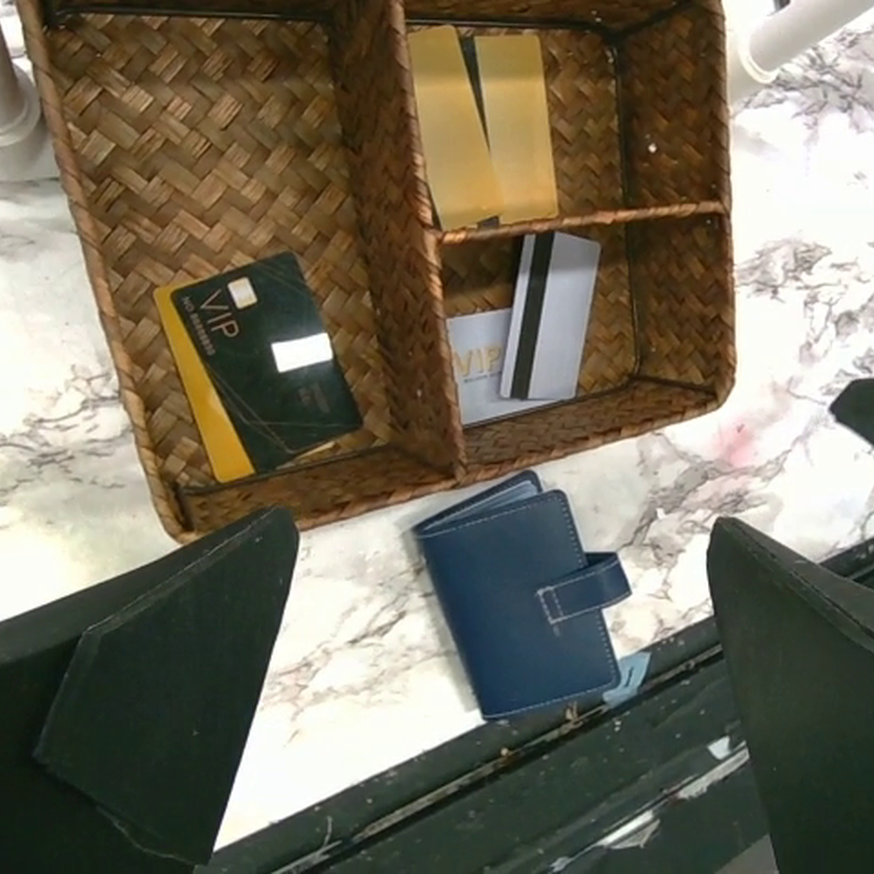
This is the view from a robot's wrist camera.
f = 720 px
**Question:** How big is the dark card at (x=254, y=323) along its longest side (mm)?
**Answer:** 83 mm, roughly.

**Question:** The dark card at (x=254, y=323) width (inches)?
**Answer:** Looks like 2.1 in.

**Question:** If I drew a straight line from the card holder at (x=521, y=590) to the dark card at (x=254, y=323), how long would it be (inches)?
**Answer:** I get 6.8 in.

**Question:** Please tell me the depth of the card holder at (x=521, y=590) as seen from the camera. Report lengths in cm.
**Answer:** The depth is 34.3 cm.

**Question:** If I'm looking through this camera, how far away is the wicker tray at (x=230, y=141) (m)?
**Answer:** The wicker tray at (x=230, y=141) sits about 0.288 m away.

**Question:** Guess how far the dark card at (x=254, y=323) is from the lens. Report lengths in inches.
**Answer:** It's 12.0 in away.

